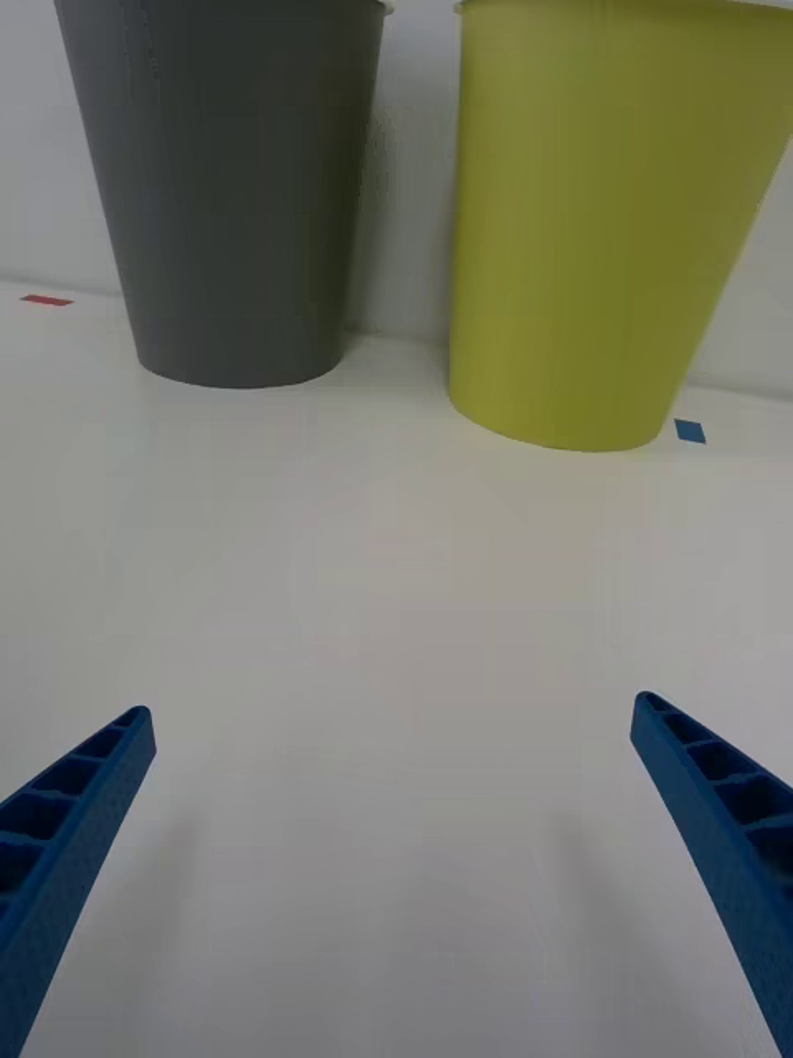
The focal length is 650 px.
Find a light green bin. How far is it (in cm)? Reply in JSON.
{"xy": [612, 215], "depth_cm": 33.3}
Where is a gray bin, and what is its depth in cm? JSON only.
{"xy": [233, 182], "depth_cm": 37.5}
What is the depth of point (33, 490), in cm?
32.5
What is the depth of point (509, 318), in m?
0.384
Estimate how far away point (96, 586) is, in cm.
26.8
